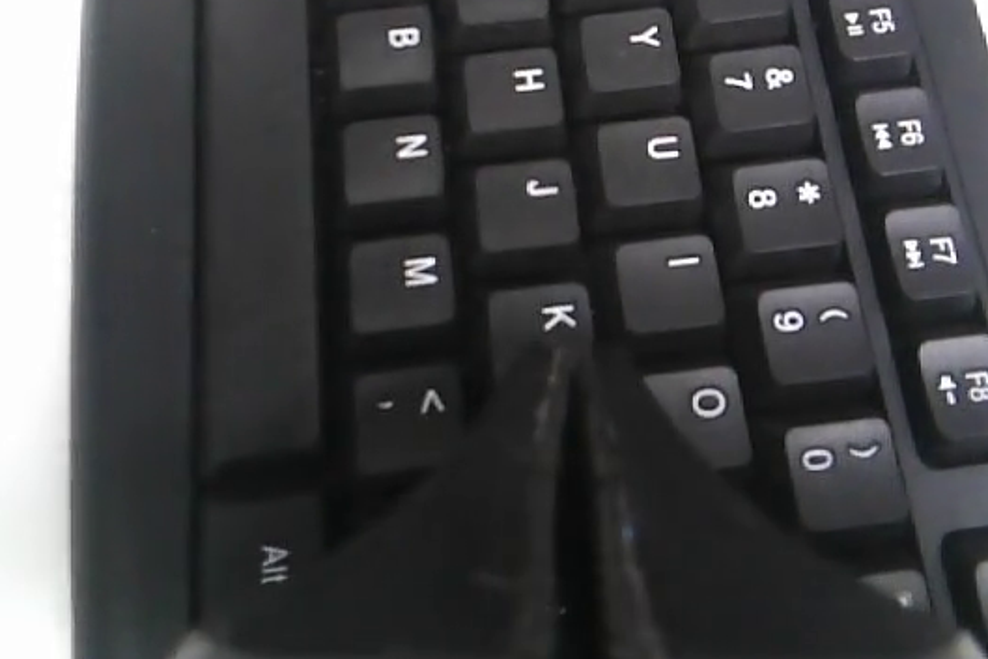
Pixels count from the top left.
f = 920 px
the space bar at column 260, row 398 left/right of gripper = Left
